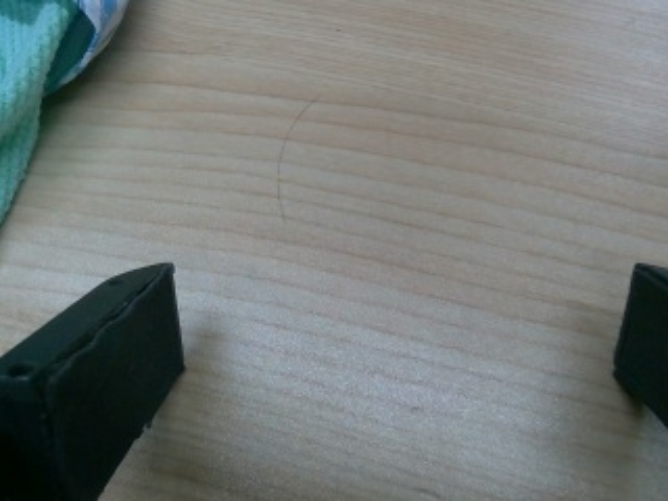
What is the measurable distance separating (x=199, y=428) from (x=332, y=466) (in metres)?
0.027

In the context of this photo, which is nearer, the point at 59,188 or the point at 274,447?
the point at 274,447

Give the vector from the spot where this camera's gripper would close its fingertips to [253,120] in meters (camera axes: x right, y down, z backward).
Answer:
(-0.037, -0.043, -0.016)

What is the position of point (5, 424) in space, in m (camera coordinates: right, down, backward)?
(-0.038, 0.020, -0.054)

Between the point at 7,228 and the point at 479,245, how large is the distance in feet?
0.378

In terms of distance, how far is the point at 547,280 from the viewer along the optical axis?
0.102 meters

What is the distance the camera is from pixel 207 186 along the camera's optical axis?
0.387 ft

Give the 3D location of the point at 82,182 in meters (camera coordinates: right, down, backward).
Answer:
(-0.065, -0.018, -0.121)

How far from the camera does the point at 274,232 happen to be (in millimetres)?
111

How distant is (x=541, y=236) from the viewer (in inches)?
4.20

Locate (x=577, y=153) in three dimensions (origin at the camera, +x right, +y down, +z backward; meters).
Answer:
(0.065, -0.026, -0.117)

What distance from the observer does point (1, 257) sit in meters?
0.112

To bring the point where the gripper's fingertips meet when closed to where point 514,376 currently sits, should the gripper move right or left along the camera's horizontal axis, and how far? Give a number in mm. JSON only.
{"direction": "right", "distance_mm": 23}

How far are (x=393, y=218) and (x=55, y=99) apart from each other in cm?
10.5

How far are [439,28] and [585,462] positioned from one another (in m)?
0.126

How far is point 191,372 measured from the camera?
0.316ft

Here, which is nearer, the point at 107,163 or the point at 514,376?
the point at 514,376

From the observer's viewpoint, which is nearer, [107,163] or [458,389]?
[458,389]

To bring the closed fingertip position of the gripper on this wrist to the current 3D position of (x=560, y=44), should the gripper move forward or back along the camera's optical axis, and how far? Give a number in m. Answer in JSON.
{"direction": "forward", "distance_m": 0.024}

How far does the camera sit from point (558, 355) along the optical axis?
0.094 m

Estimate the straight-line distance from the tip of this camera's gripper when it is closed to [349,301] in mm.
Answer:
16

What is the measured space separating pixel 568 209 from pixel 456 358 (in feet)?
0.160

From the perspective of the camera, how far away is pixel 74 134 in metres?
0.129

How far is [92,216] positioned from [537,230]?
0.110m

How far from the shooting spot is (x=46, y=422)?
0.054m
